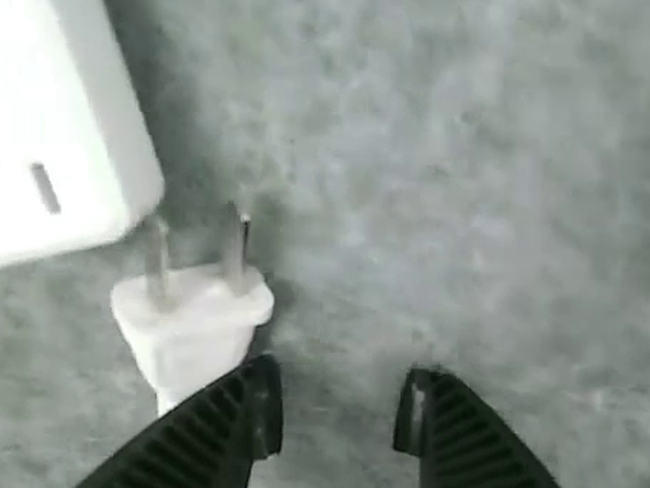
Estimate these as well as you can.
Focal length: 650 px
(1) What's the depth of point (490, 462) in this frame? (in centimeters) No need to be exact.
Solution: Estimated at 10 cm.
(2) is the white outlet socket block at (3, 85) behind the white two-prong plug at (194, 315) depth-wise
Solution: Nope
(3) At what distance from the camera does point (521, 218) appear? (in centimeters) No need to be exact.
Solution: It's about 11 cm away.
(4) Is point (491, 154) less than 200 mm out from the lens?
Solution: Yep
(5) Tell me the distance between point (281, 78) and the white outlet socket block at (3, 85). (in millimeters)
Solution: About 38 mm.
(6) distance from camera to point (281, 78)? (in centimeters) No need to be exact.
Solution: Point (281, 78) sits about 10 cm away.
